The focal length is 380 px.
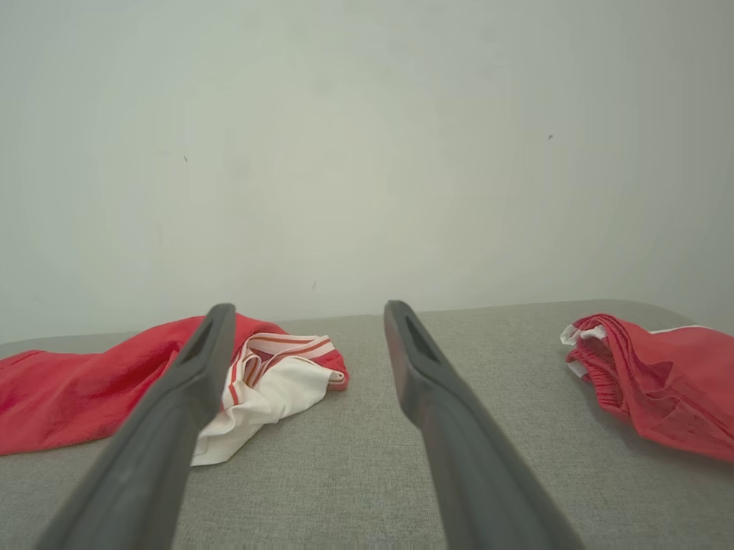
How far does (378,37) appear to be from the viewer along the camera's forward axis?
1.851 feet

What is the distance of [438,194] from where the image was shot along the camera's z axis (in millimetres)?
622

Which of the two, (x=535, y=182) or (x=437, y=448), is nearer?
(x=437, y=448)

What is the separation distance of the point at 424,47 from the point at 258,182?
31.9 centimetres

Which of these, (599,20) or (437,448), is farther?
(599,20)

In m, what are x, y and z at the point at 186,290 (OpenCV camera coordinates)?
(-0.346, 0.028, 0.681)

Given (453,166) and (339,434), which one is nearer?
(339,434)

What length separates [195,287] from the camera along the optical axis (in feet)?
2.228

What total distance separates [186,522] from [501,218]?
58.4cm

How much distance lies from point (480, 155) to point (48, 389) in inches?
25.03

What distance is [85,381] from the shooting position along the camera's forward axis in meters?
0.309

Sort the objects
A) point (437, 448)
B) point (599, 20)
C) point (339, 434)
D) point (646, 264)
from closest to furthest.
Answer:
point (437, 448), point (339, 434), point (599, 20), point (646, 264)

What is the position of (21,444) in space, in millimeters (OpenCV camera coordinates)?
(-306, 150, 281)

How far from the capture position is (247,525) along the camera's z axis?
0.222 m

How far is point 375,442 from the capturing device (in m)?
0.281

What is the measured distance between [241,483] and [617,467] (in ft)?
0.846

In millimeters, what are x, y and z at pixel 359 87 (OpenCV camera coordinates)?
(-13, -282, 583)

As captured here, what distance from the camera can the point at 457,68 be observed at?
57.4 centimetres

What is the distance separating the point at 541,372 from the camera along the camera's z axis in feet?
1.175

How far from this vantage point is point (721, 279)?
0.648 m

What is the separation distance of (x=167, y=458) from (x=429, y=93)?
24.23 inches

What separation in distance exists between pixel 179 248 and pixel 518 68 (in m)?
0.615

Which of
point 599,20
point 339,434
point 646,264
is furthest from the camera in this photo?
point 646,264
